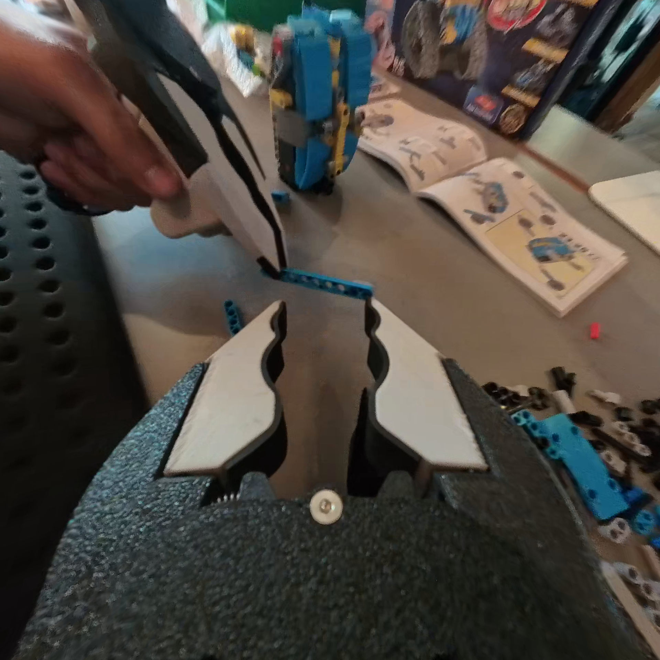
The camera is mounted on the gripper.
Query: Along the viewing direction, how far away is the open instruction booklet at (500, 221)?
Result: 28.0 cm from the camera.
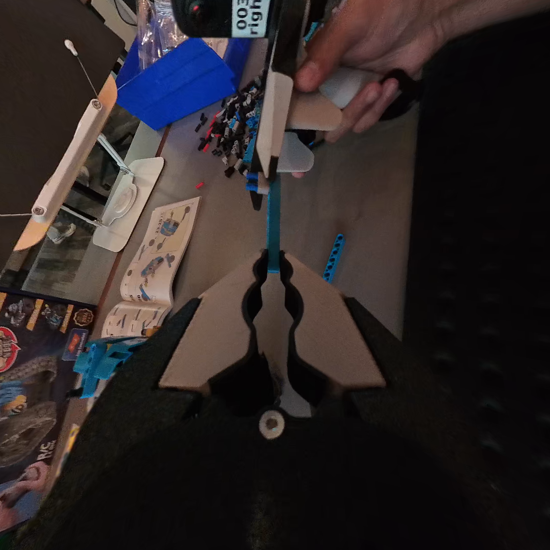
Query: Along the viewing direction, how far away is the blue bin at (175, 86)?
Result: 43.8 cm from the camera.
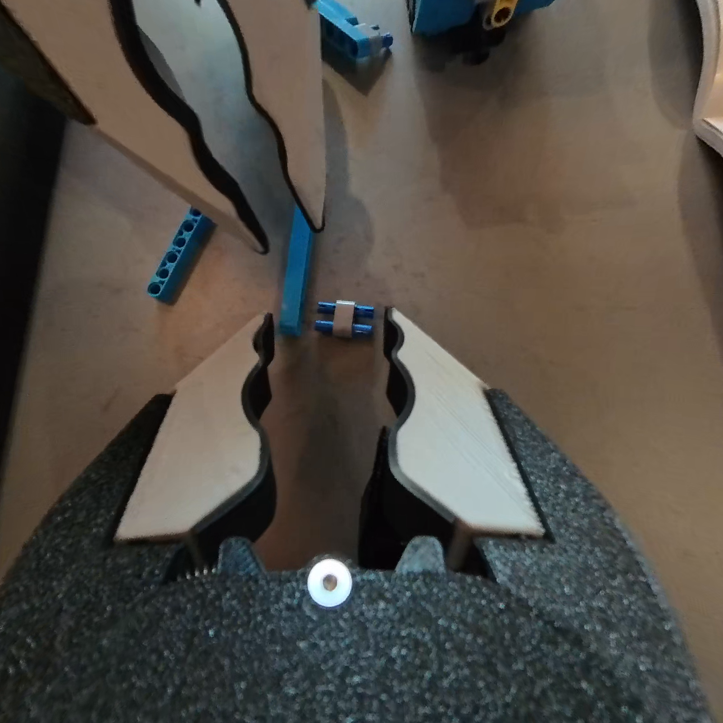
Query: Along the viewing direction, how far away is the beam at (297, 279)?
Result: 15.2 cm from the camera.
